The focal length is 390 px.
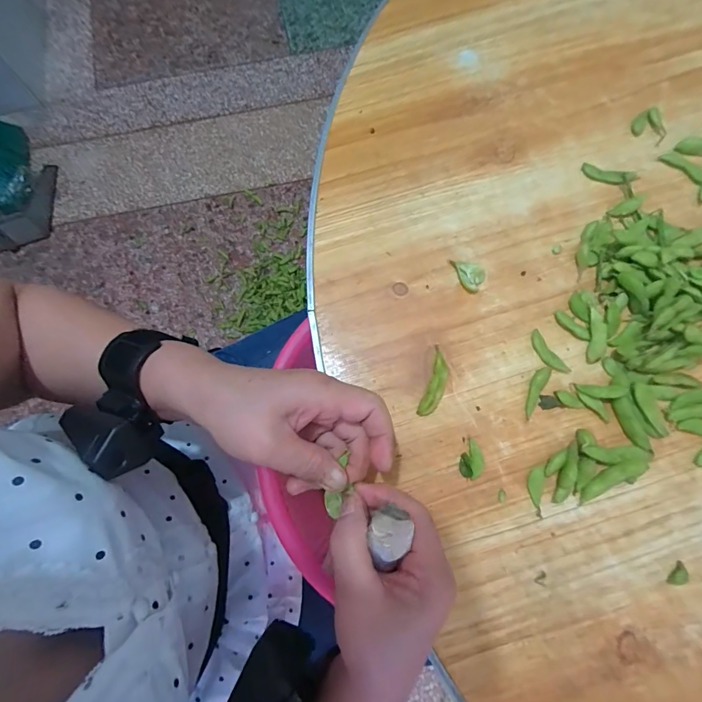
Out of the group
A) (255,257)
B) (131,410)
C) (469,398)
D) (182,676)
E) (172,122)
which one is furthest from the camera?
(172,122)

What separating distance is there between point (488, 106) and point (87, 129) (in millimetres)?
1478

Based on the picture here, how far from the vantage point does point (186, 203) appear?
4.057 ft

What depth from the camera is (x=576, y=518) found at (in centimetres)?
28.5

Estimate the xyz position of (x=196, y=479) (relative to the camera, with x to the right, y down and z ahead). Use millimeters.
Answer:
(-153, 128, 390)

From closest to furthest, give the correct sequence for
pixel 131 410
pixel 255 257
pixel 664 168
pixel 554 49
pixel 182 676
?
pixel 182 676
pixel 131 410
pixel 664 168
pixel 554 49
pixel 255 257

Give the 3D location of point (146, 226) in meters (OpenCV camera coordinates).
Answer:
(-0.642, -0.392, 1.232)

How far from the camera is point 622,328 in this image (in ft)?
1.04

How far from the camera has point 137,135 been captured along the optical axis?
4.316ft

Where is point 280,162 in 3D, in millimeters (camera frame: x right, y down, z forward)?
(-226, -605, 1262)

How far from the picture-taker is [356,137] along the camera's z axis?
1.220 ft

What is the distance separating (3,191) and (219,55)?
821 mm

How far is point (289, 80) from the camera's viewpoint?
1.34m

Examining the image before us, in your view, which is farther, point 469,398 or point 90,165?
point 90,165

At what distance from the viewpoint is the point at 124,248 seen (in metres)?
1.21

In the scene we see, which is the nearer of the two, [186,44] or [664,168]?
[664,168]

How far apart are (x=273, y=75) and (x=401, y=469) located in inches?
58.95

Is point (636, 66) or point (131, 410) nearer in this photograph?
point (131, 410)

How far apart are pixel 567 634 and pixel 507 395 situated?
0.539 feet

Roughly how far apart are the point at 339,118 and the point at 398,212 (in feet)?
0.39

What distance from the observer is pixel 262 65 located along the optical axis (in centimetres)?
135.3

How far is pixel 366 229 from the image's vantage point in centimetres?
35.0

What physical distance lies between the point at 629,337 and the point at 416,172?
0.747ft
